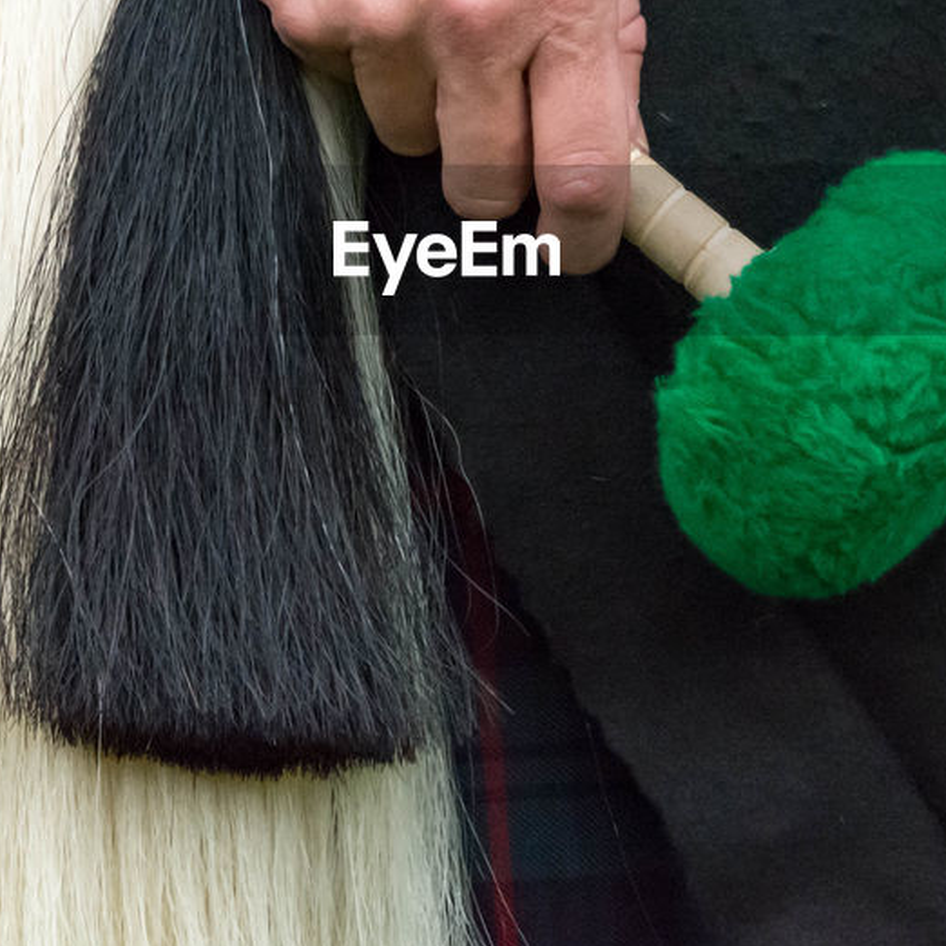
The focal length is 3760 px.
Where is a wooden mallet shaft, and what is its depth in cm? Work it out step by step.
Pixel: (682, 231)
Edge pixels: (627, 173), (727, 289)
Size in the image = √((727 − 627)² + (289 − 173)²) = 153 px
Physical size ≈ 3.9 cm
Depth = focal length × physical size ÷ size in the image = 3760 × 3.9 ÷ 153 = 95.8 cm
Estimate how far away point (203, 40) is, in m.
0.944
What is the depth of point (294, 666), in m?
0.916
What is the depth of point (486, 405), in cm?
97.2
